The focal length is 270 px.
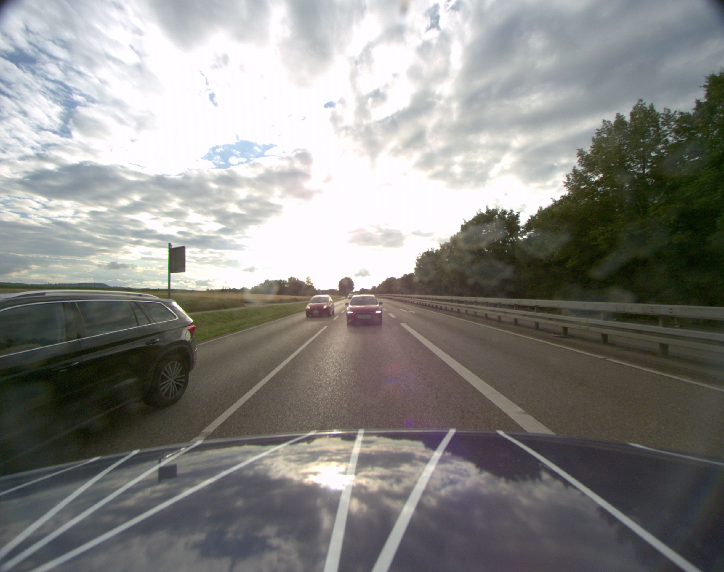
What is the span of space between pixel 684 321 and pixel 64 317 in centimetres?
919

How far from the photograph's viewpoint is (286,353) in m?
7.74

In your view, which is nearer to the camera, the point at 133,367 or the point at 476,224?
the point at 133,367

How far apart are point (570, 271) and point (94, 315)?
1110 inches

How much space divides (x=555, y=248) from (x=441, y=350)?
18711 mm

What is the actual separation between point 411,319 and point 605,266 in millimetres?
15354

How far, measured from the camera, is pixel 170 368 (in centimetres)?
396

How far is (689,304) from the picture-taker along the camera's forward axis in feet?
50.4

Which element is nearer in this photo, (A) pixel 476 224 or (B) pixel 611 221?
(B) pixel 611 221

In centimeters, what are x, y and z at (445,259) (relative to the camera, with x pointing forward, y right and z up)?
(5552, 1722, 524)

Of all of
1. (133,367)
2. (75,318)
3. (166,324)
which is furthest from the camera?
(166,324)

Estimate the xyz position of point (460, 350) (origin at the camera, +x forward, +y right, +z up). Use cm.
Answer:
(746, 275, -180)

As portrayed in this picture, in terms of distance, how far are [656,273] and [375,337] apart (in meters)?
20.6

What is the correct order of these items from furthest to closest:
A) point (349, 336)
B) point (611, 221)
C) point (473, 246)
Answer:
point (473, 246), point (611, 221), point (349, 336)

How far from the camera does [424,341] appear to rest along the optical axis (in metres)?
8.70

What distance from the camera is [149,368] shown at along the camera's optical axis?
3383 millimetres

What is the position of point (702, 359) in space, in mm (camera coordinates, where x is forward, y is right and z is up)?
(4445, 5669, -1225)

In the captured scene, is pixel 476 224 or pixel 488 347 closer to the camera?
pixel 488 347

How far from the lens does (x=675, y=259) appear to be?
14.2 m

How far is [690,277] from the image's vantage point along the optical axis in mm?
14378

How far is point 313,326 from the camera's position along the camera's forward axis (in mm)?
13914

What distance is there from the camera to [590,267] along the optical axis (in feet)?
68.0

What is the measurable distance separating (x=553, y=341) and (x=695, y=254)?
522 inches
